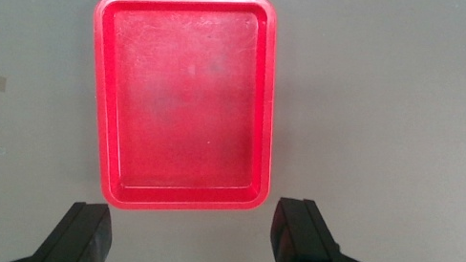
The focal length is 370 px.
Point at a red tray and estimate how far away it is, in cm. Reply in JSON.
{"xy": [184, 60], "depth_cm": 57.1}
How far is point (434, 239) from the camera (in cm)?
63.9
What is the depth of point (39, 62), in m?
0.566
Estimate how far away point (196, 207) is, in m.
0.588
